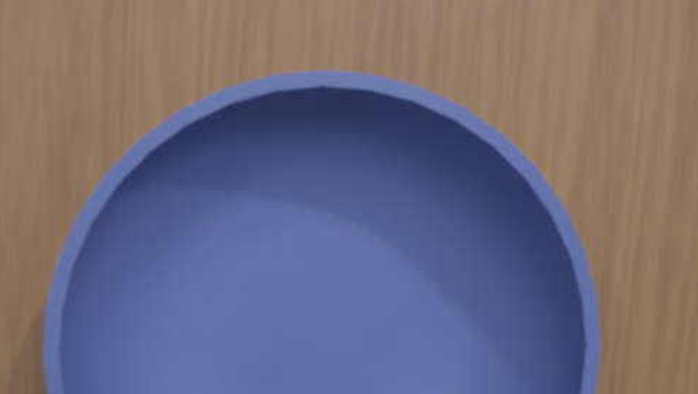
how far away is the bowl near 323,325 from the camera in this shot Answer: 0.203 metres.
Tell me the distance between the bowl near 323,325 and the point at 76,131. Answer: 0.071 metres.
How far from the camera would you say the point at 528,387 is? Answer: 0.195 metres.
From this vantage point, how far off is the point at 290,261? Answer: 0.201 metres.
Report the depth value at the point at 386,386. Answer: 0.206 metres.
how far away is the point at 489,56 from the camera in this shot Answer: 0.207 metres.
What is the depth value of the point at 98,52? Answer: 0.197 metres.
